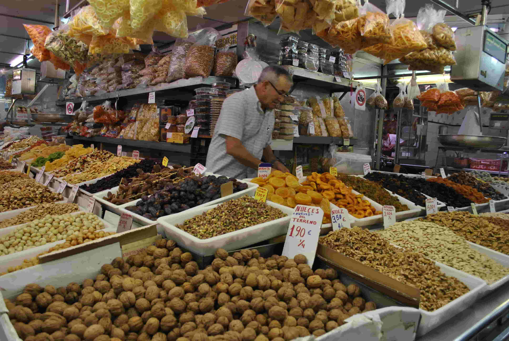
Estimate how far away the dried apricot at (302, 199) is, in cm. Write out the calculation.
Endpoints: (294, 198), (311, 198)
True size ≈ 8.6 cm
Size in pixels = 311 - 294 = 17 px
Focal length ≈ 340 px
Depth = focal length · true size / size in pixels = 340 · 8.6 / 17 = 172.0 cm
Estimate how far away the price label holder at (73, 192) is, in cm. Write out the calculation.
Endpoints: (76, 184), (69, 202)
True size ≈ 13.5 cm
Size in pixels = √((76 - 69)² + (202 - 184)²) = 19 px
Depth = focal length · true size / size in pixels = 340 · 13.5 / 19 = 241.6 cm
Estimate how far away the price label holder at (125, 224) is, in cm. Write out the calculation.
Endpoints: (124, 212), (124, 231)
True size ≈ 9.0 cm
Size in pixels = 231 - 212 = 19 px
Depth = focal length · true size / size in pixels = 340 · 9.0 / 19 = 161.1 cm
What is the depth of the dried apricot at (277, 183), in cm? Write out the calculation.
Endpoints: (268, 181), (285, 184)
True size ≈ 9.9 cm
Size in pixels = √((285 - 268)² + (184 - 181)²) = 17 px
Depth = focal length · true size / size in pixels = 340 · 9.9 / 17 = 198.0 cm
